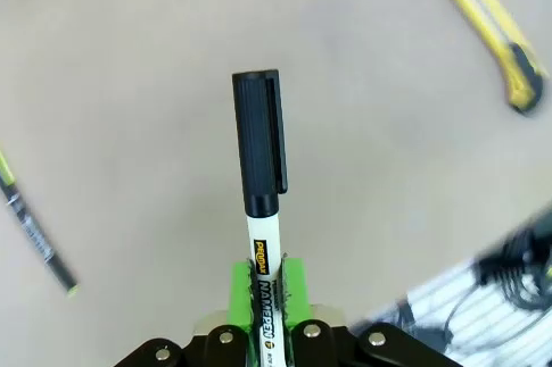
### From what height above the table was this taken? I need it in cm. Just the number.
25.9

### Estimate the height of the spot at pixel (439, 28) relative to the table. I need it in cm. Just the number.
0.0

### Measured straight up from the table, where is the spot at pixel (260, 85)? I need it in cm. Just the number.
13.1

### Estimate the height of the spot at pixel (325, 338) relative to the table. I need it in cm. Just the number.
17.6

